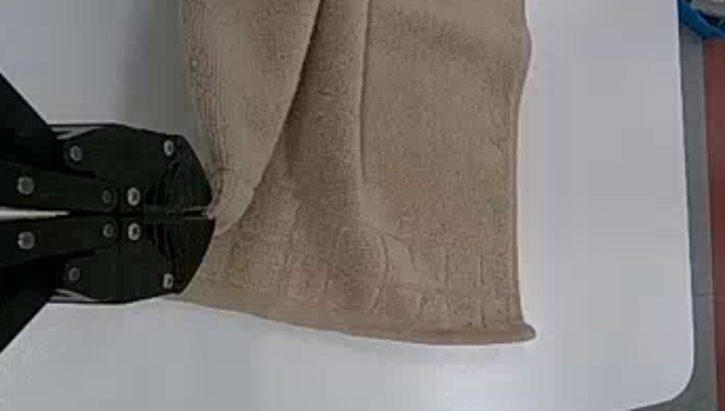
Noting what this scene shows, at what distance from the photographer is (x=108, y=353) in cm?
22.1

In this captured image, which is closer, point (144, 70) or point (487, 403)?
point (144, 70)

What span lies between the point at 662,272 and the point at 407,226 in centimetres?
25.8

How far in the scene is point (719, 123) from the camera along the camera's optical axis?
183.7cm

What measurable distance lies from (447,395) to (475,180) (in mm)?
143

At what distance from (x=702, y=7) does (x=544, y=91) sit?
6.168ft

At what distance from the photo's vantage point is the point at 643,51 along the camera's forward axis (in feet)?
1.307

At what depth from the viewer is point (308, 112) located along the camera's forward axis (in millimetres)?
253

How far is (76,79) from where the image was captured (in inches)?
8.81

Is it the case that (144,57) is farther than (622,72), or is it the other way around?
(622,72)

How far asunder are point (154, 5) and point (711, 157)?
2.165 m

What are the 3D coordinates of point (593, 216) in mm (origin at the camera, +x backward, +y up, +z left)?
(-361, -8, -184)

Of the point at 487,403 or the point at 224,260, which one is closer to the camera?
the point at 224,260

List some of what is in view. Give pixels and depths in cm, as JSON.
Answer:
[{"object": "towel", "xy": [441, 150], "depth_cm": 29.6}]

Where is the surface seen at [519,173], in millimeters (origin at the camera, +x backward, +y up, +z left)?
(-333, 23, -115)

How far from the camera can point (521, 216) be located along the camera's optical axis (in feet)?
1.088

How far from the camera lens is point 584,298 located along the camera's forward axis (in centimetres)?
35.2

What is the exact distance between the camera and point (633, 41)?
1.294 ft
